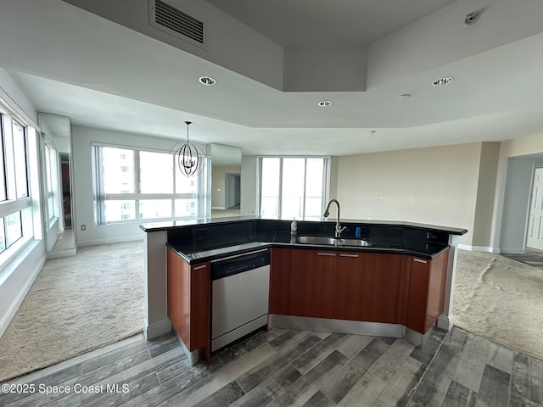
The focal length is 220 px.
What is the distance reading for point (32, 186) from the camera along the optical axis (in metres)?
3.52

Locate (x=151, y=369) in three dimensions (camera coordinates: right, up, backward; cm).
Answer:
(-93, -129, -172)

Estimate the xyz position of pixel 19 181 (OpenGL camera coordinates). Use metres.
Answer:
(-3.65, 0.33, -3.22)

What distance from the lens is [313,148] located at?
6605 millimetres

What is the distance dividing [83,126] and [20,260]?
3.19m

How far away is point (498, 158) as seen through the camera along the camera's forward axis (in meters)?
5.14

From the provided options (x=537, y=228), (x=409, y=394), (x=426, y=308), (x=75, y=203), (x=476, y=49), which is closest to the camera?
(x=476, y=49)

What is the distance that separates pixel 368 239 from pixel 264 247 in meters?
1.22

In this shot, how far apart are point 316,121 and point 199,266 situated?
220cm

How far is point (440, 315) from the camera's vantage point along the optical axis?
7.68 feet

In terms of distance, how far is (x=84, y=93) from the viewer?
2943 mm

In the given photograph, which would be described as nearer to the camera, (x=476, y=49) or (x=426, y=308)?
(x=476, y=49)

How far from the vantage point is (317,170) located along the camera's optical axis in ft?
26.7

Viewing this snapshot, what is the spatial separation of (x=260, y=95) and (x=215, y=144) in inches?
181

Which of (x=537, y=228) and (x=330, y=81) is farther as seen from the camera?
(x=537, y=228)

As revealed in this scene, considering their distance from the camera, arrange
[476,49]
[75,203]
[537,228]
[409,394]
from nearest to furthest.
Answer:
[476,49] → [409,394] → [75,203] → [537,228]

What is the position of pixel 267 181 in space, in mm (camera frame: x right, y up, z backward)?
(-143, 842, -8312)

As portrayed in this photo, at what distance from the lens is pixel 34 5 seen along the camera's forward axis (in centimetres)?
108

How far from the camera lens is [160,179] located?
596 centimetres

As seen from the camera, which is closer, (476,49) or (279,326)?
(476,49)

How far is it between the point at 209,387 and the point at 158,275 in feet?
3.35

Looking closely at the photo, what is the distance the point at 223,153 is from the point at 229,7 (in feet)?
17.1

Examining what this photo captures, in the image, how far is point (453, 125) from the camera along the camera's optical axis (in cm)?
387
